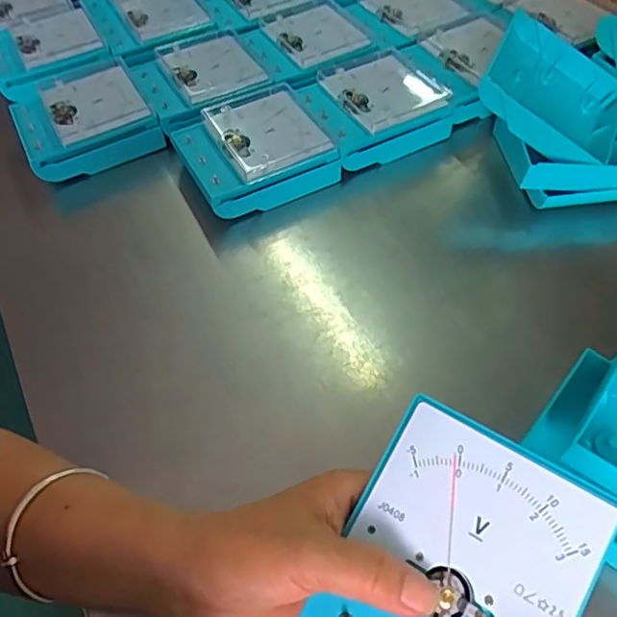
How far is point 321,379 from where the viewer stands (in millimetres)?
347

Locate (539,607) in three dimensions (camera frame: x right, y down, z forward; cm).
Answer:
(9.4, 12.2, 21.6)

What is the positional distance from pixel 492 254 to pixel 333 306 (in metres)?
0.148

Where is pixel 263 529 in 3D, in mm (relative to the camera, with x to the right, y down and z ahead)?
(-19, 94, 228)

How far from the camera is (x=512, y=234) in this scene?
435 mm

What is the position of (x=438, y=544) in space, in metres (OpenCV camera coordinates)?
(0.056, 0.101, 0.228)

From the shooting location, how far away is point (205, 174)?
423 millimetres

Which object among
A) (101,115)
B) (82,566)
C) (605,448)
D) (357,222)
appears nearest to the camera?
(82,566)

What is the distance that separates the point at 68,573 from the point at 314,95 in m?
0.409

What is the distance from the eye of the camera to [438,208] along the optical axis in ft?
1.484

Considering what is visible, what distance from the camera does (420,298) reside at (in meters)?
0.384

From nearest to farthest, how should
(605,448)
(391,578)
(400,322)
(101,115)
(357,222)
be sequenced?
(391,578)
(605,448)
(400,322)
(357,222)
(101,115)

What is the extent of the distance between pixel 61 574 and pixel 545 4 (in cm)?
63.2

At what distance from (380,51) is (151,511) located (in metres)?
0.454

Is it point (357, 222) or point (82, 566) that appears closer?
point (82, 566)

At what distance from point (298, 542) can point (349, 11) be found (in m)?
0.541

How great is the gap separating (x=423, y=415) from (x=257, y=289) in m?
0.180

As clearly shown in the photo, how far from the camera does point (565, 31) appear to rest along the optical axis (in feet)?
1.692

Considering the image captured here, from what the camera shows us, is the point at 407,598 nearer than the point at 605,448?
Yes

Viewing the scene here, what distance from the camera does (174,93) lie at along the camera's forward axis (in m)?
0.490

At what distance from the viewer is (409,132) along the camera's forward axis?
0.460 m

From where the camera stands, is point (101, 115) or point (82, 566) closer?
point (82, 566)

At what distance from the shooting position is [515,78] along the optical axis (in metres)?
0.418
